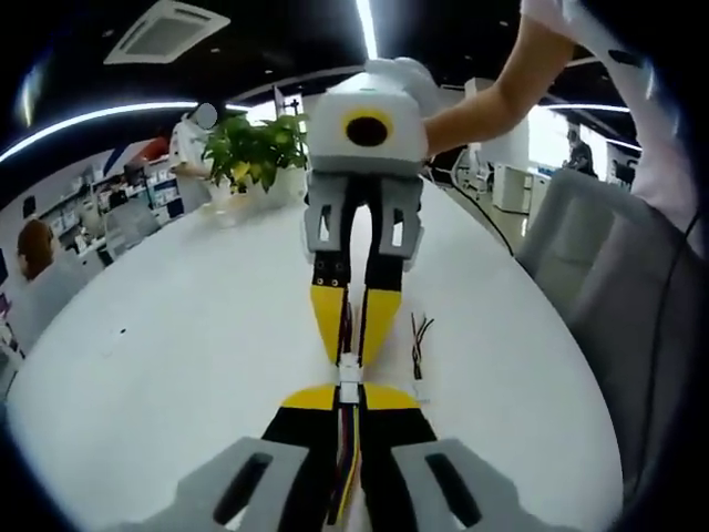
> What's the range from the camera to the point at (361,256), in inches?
13.8
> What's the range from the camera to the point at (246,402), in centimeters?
15.2
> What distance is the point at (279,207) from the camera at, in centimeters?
66.8
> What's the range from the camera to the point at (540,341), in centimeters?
16.9
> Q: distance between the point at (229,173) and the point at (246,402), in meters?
0.674
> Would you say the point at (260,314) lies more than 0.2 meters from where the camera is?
yes
